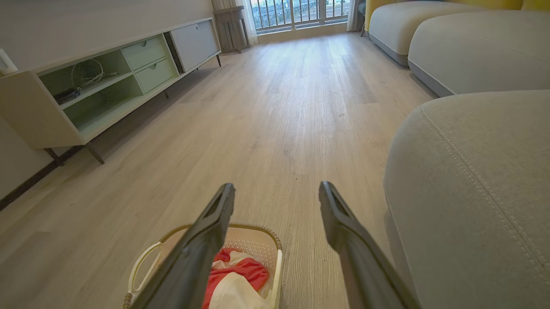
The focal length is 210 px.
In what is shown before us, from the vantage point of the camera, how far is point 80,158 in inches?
50.67

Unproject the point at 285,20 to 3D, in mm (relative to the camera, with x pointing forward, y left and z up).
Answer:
(3595, -197, 2290)

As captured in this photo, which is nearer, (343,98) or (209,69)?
(343,98)

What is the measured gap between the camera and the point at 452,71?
941 mm

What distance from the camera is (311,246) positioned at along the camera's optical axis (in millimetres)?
593

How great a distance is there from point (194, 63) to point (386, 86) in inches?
65.85

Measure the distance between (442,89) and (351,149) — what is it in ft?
1.957

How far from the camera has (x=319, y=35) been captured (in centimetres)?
339.2

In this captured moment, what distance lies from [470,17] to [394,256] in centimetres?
127.3

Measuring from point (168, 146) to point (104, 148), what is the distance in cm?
50.0

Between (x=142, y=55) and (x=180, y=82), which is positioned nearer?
(x=142, y=55)

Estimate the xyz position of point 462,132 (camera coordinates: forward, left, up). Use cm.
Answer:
(32.1, -29.0, 3.5)

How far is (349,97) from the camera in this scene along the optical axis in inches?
52.72

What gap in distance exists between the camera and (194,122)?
141.9 centimetres

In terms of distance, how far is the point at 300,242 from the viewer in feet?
1.993

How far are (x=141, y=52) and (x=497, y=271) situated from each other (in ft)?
6.010

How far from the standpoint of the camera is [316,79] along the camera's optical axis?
1.717 meters

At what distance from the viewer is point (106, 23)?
1.544m

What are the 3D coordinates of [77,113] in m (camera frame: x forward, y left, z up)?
(1.316, 1.248, 0.268)

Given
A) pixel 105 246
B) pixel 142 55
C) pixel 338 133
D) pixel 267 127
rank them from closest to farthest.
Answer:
pixel 105 246, pixel 338 133, pixel 267 127, pixel 142 55

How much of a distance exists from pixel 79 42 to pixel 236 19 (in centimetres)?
234.2

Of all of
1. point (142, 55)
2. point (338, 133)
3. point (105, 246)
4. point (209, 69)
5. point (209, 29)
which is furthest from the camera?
point (209, 69)
